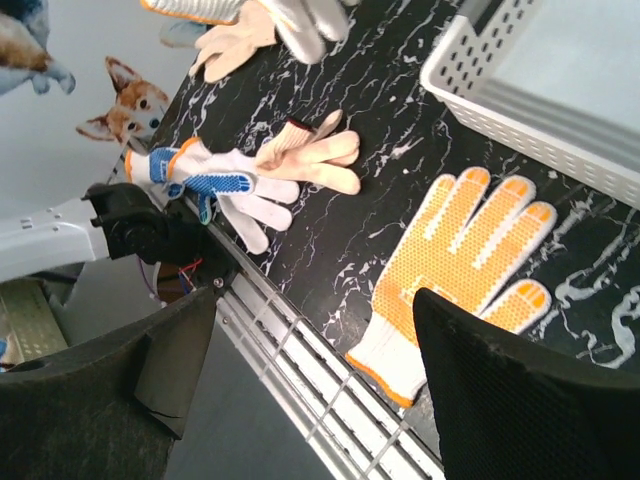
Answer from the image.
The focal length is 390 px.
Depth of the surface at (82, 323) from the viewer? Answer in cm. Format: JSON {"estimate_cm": 71.1}
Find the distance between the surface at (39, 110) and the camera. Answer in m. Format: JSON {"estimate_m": 0.626}
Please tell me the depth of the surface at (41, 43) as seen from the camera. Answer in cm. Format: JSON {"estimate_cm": 58.2}
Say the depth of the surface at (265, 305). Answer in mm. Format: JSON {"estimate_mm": 484}
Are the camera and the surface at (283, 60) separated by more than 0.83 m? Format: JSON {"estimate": false}
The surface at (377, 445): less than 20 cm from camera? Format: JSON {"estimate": false}
